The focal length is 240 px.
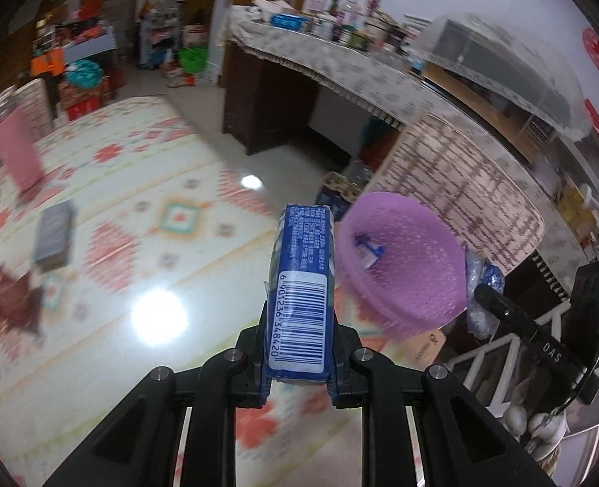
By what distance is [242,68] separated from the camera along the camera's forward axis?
1151 millimetres

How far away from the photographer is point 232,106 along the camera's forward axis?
1.420 m

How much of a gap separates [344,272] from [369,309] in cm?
4.9

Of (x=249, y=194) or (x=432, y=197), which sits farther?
(x=432, y=197)

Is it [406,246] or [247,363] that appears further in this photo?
[406,246]

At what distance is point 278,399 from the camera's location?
17.5cm

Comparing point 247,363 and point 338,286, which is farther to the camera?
point 338,286

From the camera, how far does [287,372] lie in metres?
0.072

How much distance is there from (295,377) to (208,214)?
235 mm

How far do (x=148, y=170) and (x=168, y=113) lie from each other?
0.629ft

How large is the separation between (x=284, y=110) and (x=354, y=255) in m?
1.494

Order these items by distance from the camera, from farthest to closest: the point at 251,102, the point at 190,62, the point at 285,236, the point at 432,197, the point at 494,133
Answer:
the point at 190,62 > the point at 251,102 > the point at 494,133 > the point at 432,197 > the point at 285,236

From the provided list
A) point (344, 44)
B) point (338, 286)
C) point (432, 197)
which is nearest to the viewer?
point (338, 286)

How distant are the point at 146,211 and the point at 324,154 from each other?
5.598ft

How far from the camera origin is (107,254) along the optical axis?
0.669ft

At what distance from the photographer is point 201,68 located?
215.3 centimetres

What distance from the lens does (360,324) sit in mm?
234

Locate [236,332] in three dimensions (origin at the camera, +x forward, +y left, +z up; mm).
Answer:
(201, 56, -79)

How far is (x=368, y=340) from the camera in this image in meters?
0.224

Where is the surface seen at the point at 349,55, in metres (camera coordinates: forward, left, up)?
(0.723, -0.193, 0.726)

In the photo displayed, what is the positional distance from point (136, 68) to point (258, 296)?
4.330 meters

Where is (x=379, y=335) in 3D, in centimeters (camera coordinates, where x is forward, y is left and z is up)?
(23.1, -8.3, -9.5)

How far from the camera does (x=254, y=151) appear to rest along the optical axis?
1.577 m
